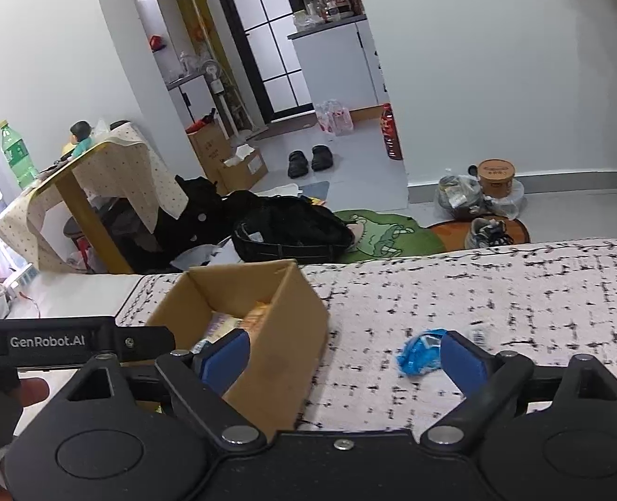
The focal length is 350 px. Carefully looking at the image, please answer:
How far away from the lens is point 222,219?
151.2 centimetres

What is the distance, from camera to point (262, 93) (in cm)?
302.1

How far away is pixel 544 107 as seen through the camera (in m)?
0.936

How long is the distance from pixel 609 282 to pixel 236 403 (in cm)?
34.4

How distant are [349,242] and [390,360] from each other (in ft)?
2.899

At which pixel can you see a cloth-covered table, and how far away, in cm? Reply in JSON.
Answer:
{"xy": [99, 166], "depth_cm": 117.2}

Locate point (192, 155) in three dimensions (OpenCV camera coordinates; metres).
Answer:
(-0.650, -0.519, 1.808)

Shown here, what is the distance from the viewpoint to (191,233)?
4.942 ft

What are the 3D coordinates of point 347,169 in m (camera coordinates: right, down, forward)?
(0.201, -0.421, 1.782)

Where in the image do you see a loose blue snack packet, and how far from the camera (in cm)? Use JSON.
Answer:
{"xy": [421, 355], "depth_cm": 26.9}

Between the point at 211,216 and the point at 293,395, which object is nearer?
the point at 293,395

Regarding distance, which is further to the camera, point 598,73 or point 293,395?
point 598,73

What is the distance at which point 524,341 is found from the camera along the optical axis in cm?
24.7

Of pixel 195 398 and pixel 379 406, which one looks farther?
pixel 379 406

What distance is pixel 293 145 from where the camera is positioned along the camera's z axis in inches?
95.20

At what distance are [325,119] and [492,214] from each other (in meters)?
1.520

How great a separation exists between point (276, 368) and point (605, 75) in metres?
1.329

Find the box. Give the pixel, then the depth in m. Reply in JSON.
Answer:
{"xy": [283, 339], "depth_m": 0.279}

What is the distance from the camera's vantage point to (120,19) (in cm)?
126.9

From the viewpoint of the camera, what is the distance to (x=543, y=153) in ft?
3.415
